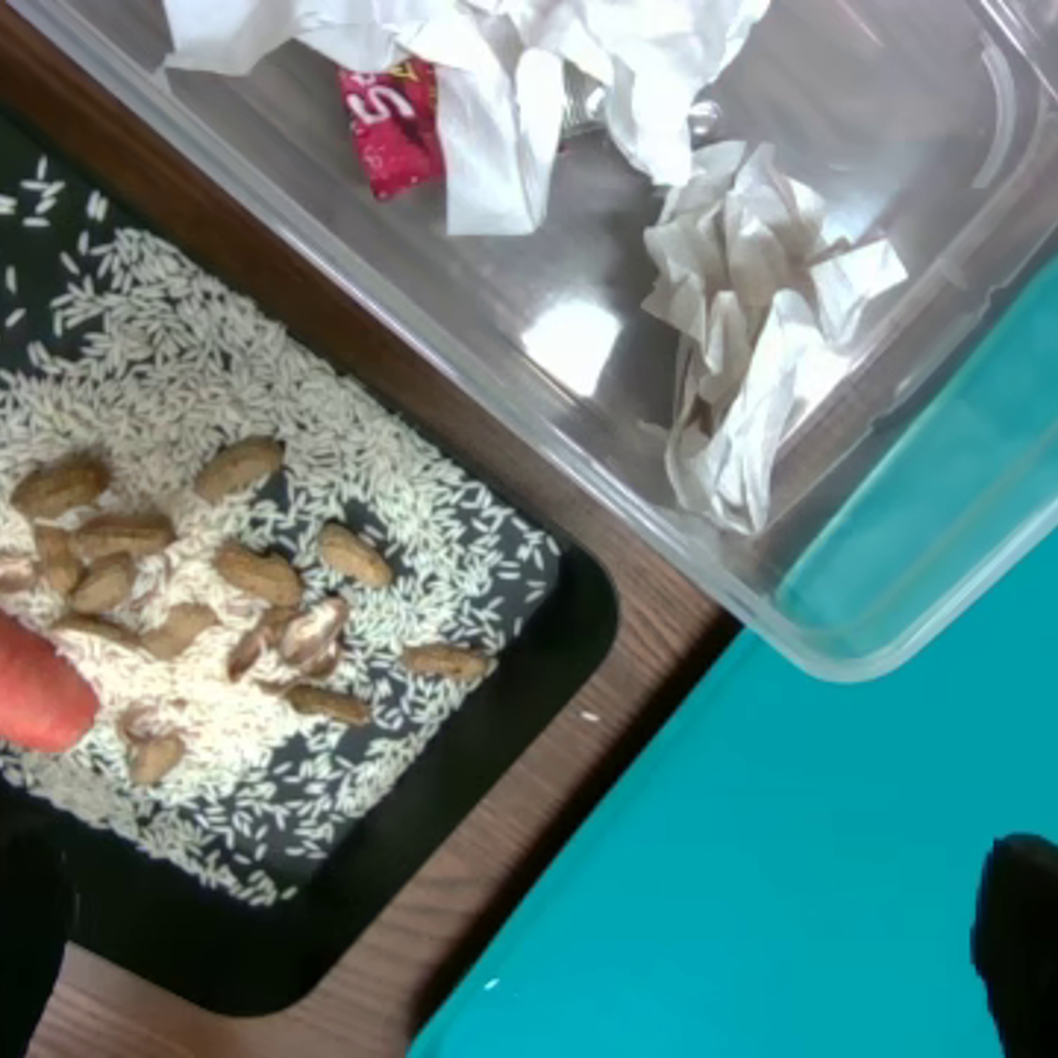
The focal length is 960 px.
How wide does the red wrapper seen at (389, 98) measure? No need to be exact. 2 cm
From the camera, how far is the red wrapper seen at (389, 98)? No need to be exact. 22 cm
